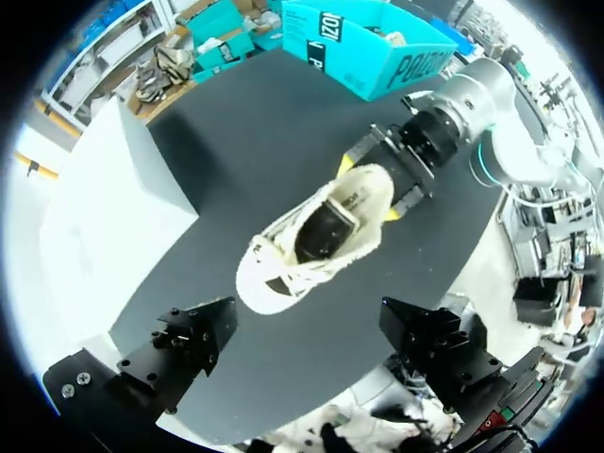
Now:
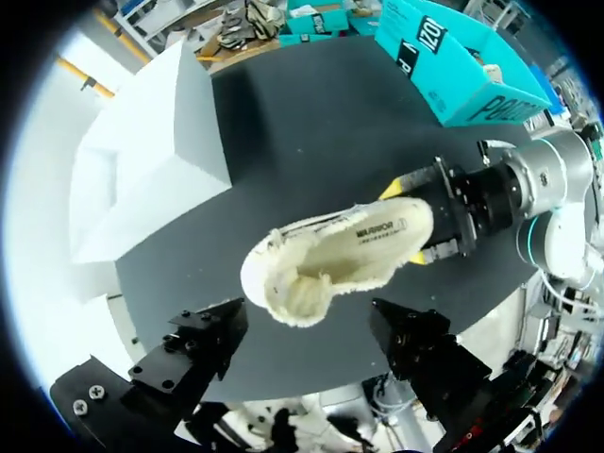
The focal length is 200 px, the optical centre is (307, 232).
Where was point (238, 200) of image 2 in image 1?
[208, 226]
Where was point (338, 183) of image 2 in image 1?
[293, 179]
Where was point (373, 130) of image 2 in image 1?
[307, 125]
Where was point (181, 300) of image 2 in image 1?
hidden
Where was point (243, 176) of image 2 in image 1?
[205, 204]
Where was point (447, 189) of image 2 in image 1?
[391, 146]
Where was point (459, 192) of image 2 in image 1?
[402, 145]
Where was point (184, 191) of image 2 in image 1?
[157, 231]
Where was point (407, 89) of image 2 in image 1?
[324, 81]
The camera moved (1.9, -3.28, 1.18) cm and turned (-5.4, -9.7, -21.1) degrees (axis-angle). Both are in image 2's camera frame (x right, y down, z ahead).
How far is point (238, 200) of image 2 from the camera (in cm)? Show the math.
Same point in image 1: (208, 226)
Lens distortion: too large to triangulate
Estimated depth ≈ 29.0 cm
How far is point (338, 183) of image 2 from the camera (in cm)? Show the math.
Same point in image 1: (293, 179)
Lens distortion: small
Without the rotation = (293, 179) rotated by (5.4, 9.7, 21.1) degrees = (351, 163)
Disparity in y = 163 - 183 = -20 px
Pixels from centre = 163 - 232 = -69 px
Depth = (focal length × move down - pixels from centre × move ahead) / disparity = (200 × (-3.28) - (-69) × 1.18) / (-20) = (-656 - (-81.42)) / (-20) = -574.58 / (-20) = 28.7 cm
